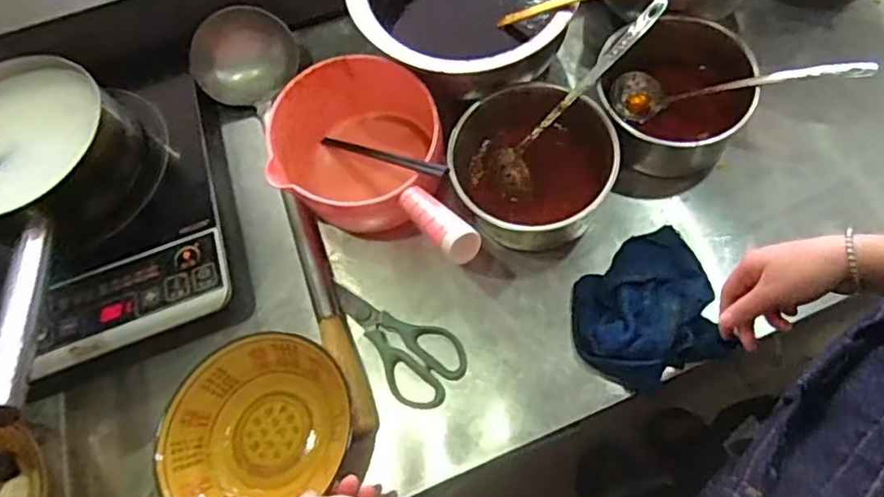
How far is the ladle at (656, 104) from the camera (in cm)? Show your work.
Endpoints: (617, 102), (871, 77)
Actual span ≈ 27.7 cm
Apparent span = √((871 - 617)² + (102 - 77)²) = 255 px
Focal length ≈ 640 px
Distance from the camera = focal length · actual span / apparent span = 640 · 27.7 / 255 = 69.5 cm
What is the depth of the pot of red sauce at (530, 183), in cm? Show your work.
Endpoints: (448, 165), (620, 165)
Actual span ≈ 18.9 cm
Apparent span = 620 - 448 = 172 px
Distance from the camera = focal length · actual span / apparent span = 640 · 18.9 / 172 = 70.3 cm
